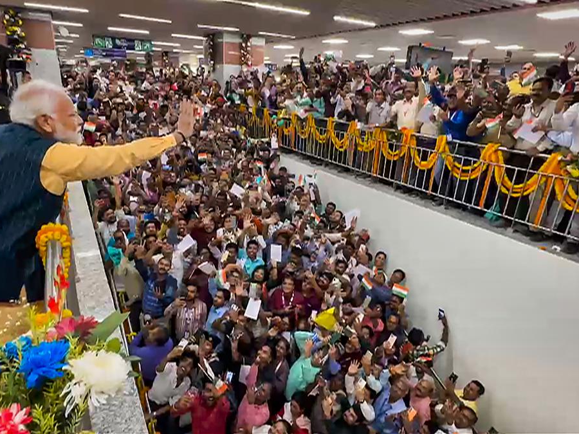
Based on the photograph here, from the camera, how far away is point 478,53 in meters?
15.5

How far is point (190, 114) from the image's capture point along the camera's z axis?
1716 millimetres

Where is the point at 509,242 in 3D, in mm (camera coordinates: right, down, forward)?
(2116, 249, 4285)

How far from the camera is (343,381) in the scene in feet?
11.4

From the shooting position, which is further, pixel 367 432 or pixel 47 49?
pixel 47 49

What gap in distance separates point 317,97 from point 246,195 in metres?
3.01

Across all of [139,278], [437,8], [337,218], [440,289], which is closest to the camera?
[139,278]

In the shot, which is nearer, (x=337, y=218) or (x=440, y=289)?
(x=440, y=289)

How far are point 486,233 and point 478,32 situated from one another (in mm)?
8235

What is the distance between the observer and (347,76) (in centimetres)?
870

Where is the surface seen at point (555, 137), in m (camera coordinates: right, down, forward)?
(2.39, -0.71, 4.03)

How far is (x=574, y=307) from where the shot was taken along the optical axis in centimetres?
369

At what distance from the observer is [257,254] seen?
4.53 meters

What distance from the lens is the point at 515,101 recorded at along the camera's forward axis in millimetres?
4507

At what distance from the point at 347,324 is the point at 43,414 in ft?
11.1

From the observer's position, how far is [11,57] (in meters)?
4.20

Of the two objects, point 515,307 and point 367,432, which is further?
point 515,307

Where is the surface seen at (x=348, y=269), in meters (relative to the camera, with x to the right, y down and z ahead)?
(0.66, 0.59, 4.90)

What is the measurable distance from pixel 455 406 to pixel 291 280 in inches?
67.3

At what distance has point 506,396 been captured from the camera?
4.31 meters

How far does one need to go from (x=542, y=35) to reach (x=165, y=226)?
10.1m

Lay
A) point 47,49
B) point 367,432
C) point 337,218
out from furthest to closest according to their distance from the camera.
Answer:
point 47,49
point 337,218
point 367,432

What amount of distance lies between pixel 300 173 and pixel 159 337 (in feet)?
17.6
